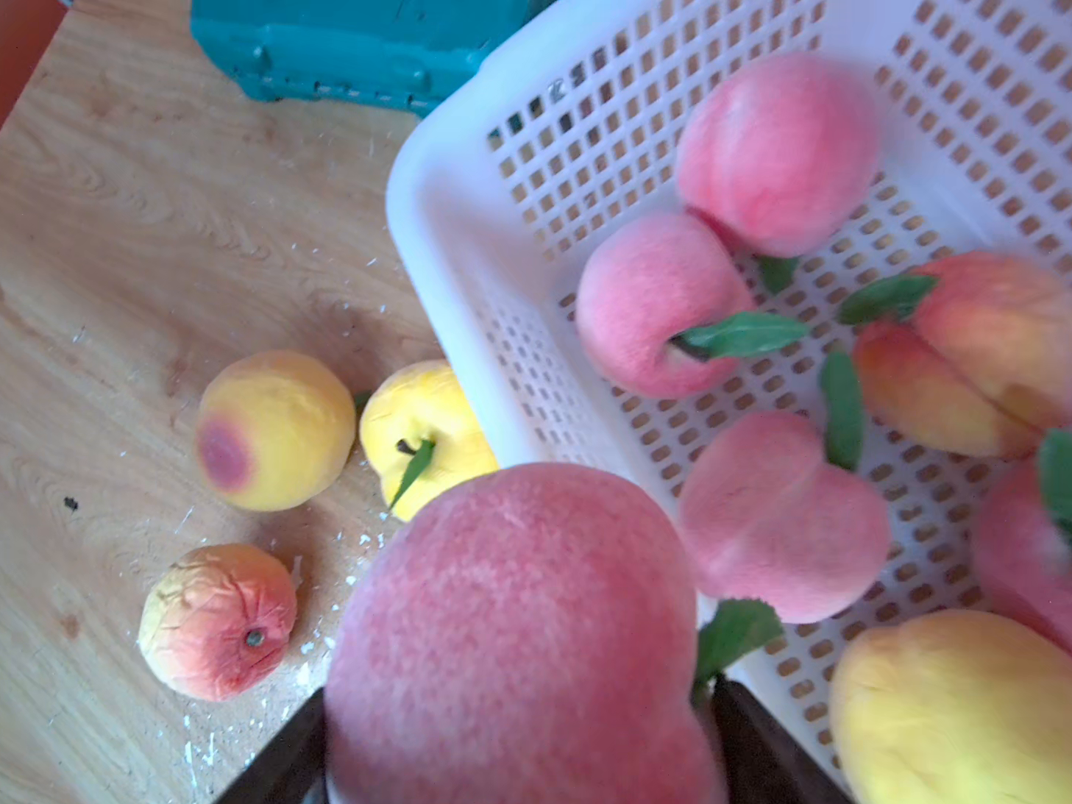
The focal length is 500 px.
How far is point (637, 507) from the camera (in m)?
0.084
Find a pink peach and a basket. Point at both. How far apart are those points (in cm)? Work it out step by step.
Pink peach: pixel (660, 285), depth ≈ 19.1 cm
Basket: pixel (1067, 147), depth ≈ 19.4 cm
Difference in the image plane ≈ 17.0 cm
Depth difference = 19.4 - 19.1 = 0.3 cm
Straight-line distance = sqrt(difference in the image plane^2 + depth difference^2) = sqrt(17.0^2 + 0.3^2) = 17.0 cm
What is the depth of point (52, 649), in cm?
33.3
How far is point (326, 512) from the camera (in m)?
0.300
